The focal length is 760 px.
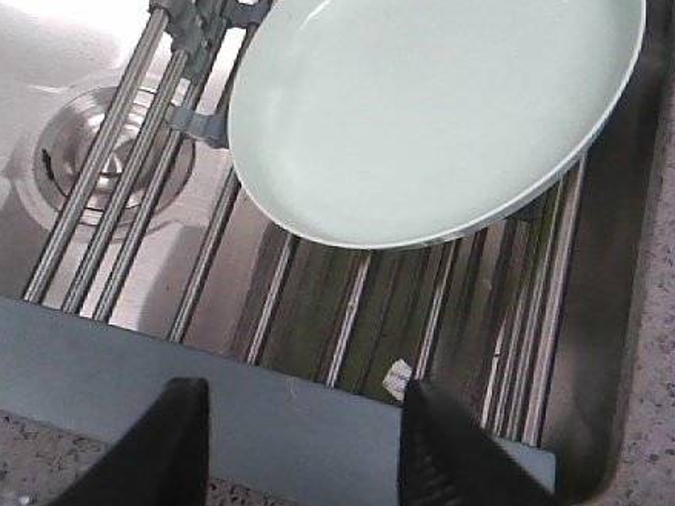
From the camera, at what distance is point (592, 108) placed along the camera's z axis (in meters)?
0.274

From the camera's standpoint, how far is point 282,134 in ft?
1.190

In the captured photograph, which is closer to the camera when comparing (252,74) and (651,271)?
(651,271)

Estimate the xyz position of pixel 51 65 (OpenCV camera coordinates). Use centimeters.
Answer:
(-20.7, -13.6, 54.8)

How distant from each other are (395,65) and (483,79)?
1.79 inches

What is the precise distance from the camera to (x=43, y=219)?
1.643ft

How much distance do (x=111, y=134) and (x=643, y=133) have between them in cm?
22.8

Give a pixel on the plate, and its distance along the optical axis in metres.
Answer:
(432, 69), 0.349 metres

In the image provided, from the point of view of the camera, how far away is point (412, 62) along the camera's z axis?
0.356 metres

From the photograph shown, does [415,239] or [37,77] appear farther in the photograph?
[37,77]

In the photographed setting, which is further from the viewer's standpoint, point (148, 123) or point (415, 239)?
point (148, 123)

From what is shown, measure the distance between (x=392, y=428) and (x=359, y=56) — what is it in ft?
0.656

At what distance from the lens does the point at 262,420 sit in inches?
9.35

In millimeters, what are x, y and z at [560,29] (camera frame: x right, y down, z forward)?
(90, -90, 313)

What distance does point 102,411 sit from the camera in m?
0.244

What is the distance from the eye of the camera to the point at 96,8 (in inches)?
22.20

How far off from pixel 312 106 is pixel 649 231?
0.167 metres

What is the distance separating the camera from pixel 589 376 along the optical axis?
0.258 meters
